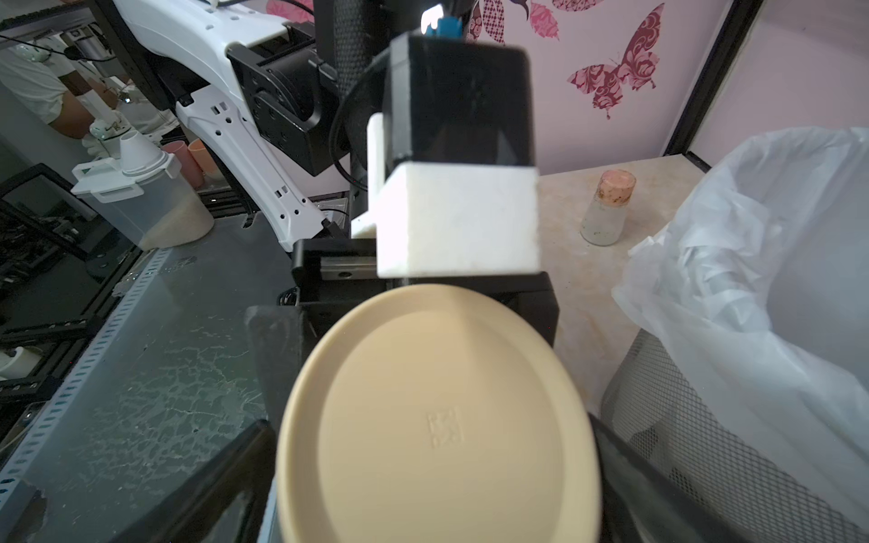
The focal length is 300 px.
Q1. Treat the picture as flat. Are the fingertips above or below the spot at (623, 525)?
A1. Above

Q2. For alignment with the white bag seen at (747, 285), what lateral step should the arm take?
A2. 15.6 centimetres right

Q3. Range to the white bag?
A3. Around 14.8 centimetres

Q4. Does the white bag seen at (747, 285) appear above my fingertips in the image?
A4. Yes

